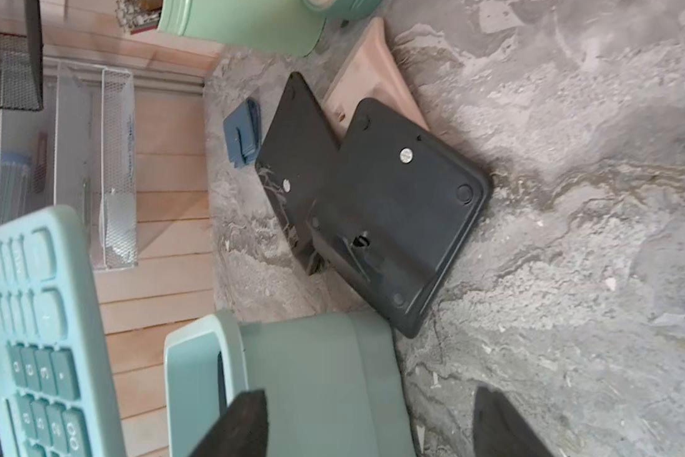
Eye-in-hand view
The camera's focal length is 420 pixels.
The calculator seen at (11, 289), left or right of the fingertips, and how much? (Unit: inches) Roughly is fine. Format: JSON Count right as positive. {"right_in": -6}
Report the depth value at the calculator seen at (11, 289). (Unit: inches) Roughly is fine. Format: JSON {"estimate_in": 7}
